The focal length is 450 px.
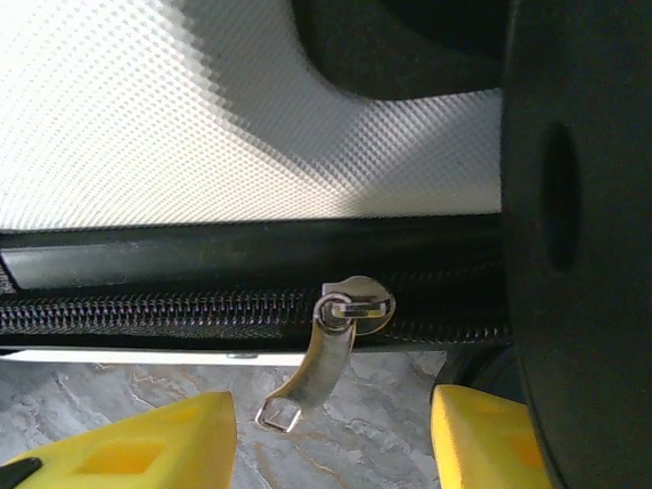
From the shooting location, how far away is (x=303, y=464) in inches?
7.15

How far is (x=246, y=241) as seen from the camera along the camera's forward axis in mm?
104

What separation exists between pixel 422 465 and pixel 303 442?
48mm

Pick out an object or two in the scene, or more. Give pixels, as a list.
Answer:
- black zipper band [135,311]

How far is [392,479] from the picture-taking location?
0.174m

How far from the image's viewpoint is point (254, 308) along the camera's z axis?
0.341ft

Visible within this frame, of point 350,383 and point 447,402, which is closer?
point 447,402

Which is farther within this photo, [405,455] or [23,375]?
[23,375]

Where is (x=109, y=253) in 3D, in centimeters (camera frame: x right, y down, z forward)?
(-5.3, 0.2, 10.8)

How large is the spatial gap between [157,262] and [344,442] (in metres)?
0.117

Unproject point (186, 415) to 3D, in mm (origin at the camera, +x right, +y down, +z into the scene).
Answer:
(-25, 31, 80)

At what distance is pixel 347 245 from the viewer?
101mm

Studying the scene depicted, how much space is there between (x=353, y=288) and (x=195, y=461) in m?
0.045

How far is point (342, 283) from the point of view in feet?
0.315

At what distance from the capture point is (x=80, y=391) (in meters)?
0.211

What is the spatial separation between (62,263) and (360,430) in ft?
0.424

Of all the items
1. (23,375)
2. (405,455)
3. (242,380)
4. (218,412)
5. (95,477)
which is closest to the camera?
(95,477)

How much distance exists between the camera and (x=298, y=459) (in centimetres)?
18.3
